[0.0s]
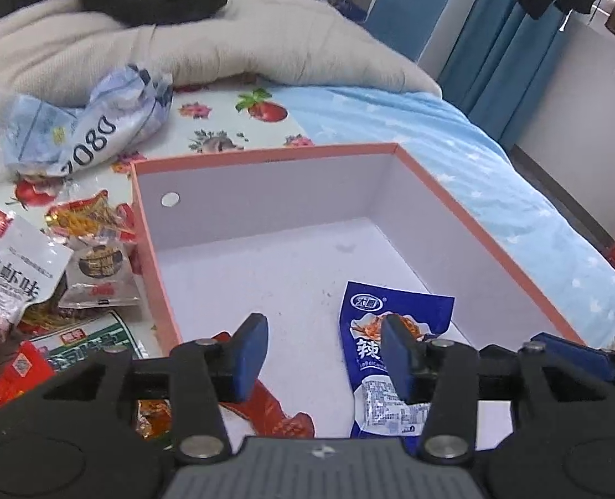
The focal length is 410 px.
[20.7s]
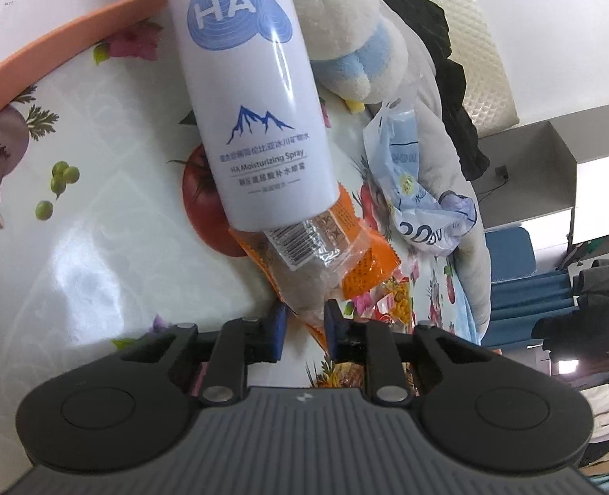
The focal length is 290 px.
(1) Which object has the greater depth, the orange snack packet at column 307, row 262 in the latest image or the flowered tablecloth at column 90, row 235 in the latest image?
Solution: My answer is the orange snack packet.
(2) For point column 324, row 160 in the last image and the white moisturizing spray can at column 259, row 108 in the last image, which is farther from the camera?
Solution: Point column 324, row 160 in the last image is more distant.
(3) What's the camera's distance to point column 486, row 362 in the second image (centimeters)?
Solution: 6.5 cm or so.
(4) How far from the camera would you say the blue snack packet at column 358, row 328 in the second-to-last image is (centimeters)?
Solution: Approximately 39.7 cm.
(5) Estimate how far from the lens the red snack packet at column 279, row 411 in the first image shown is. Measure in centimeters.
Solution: Its depth is about 29.1 cm.
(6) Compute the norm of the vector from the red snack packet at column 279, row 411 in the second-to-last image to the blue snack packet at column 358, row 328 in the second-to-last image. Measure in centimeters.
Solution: About 13.5 cm apart.
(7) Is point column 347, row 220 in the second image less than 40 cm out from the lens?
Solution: Yes
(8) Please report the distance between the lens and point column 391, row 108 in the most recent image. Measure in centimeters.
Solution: It's 30.6 cm away.
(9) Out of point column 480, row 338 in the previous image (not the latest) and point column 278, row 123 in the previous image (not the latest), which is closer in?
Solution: Should be point column 480, row 338 in the previous image (not the latest).
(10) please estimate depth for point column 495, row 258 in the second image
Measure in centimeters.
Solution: I'd say 153.7 cm.
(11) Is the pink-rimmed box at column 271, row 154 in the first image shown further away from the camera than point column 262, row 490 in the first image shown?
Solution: Yes
